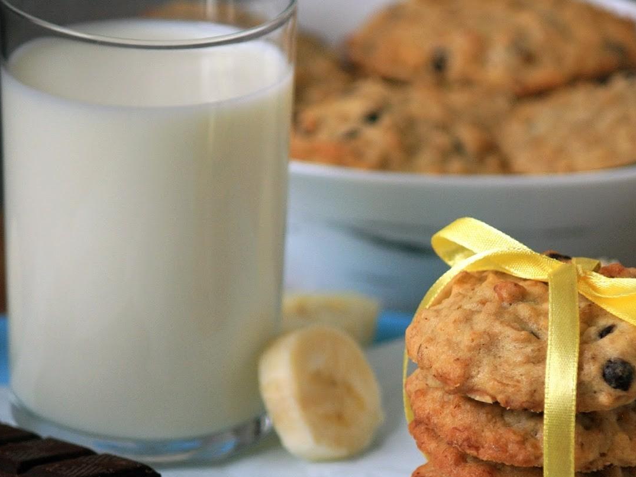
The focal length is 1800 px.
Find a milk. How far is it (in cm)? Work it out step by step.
Pixel: (143, 226)
Endpoints: (134, 437), (151, 22)
Apparent size = √((151 − 134)² + (437 − 22)²) = 415 px
Physical size ≈ 10.1 cm
Depth = focal length × physical size / apparent size = 1800 × 10.1 / 415 = 43.8 cm
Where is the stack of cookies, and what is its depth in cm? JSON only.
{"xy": [506, 441], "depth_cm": 37.3}
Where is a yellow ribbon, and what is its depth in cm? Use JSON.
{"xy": [563, 358], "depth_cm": 37.0}
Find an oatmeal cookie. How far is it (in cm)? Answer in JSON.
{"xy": [517, 335], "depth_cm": 37.9}
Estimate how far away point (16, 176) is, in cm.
44.2
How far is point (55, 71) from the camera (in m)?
0.433
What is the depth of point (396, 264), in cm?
54.5
